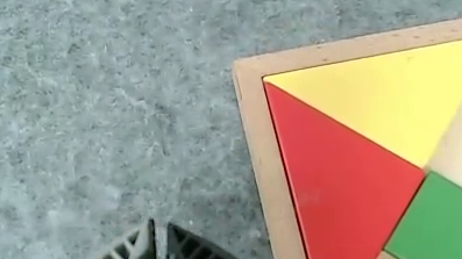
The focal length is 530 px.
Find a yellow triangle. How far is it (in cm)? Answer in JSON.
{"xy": [398, 99], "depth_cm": 18.8}
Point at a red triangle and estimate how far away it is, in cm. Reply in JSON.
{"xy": [352, 187], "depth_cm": 17.8}
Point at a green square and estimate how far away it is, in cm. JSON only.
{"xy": [450, 236], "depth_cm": 17.3}
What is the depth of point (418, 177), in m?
0.18
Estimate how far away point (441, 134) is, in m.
0.18
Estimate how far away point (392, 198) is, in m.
0.18
